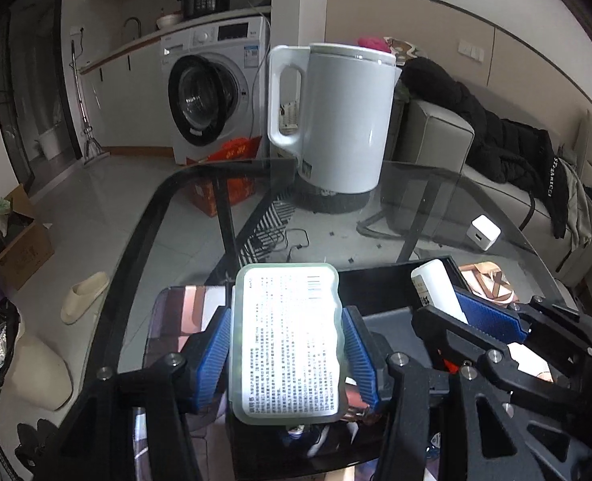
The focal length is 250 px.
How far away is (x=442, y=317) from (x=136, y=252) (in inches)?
12.42

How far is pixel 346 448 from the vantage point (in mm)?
122

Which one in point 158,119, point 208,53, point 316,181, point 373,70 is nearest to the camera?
point 373,70

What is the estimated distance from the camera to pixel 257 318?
0.10m

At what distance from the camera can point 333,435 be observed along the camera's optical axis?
0.13 metres

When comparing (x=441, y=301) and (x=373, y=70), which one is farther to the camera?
(x=373, y=70)

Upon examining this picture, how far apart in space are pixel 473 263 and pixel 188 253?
0.37 meters

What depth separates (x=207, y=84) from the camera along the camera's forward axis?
96.5cm

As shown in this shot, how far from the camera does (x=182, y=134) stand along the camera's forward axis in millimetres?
1115

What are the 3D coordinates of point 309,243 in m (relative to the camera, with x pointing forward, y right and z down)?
(0.287, 0.015, 0.003)

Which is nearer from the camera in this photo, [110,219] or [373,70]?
[373,70]

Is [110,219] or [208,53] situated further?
[110,219]

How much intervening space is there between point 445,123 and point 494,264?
1.868ft

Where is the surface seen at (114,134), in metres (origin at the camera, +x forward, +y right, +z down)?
(1.455, -1.457, -0.877)

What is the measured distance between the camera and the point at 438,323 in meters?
0.09

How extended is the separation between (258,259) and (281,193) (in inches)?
5.31

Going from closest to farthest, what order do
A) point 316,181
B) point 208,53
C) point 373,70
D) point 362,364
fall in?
1. point 362,364
2. point 373,70
3. point 316,181
4. point 208,53

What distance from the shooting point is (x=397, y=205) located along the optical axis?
1.168ft

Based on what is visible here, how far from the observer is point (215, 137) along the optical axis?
3.287 ft

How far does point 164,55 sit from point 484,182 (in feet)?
5.10

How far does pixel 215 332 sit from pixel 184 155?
1397mm

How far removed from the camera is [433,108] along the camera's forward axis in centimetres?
70.6

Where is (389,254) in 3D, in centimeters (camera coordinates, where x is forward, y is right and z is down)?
(27.7, 11.1, 1.6)
